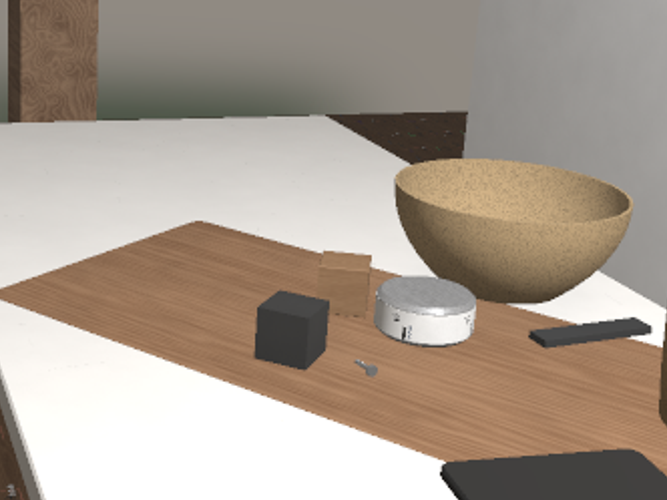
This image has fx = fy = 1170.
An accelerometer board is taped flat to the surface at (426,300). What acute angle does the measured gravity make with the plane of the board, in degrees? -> 88 degrees
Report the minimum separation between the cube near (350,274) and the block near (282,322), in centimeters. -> 7cm
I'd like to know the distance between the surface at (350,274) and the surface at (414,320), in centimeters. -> 8cm
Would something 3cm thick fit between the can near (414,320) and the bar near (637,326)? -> yep
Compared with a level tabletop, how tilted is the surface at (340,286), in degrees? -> 90 degrees
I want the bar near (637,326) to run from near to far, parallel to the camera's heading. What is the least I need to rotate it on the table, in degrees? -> 62 degrees
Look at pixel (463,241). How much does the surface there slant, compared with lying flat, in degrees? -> 74 degrees
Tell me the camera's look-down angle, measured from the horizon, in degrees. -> 19 degrees
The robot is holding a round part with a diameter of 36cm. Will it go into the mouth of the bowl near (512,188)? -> nope
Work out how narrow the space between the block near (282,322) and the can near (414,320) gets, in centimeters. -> 6cm
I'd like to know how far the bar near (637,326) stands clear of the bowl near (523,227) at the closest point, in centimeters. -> 4cm
